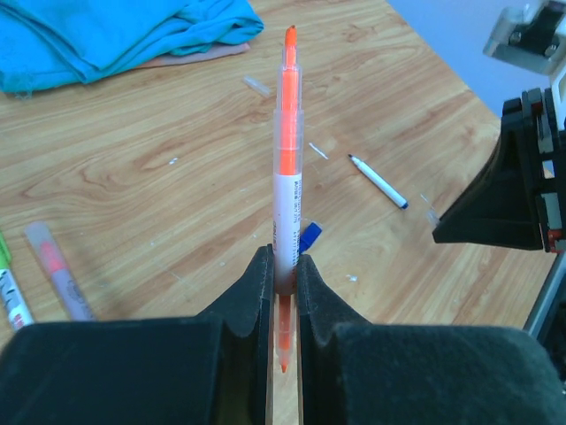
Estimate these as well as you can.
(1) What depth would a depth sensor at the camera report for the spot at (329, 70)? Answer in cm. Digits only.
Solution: 45.5
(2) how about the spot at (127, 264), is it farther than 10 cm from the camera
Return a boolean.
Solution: true
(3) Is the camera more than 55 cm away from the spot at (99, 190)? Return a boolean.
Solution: false
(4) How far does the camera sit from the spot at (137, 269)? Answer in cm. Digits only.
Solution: 25.4
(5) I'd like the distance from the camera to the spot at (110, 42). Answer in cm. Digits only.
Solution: 30.0
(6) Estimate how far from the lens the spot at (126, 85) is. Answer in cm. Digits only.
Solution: 32.2
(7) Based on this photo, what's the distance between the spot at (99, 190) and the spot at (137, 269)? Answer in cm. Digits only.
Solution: 7.1
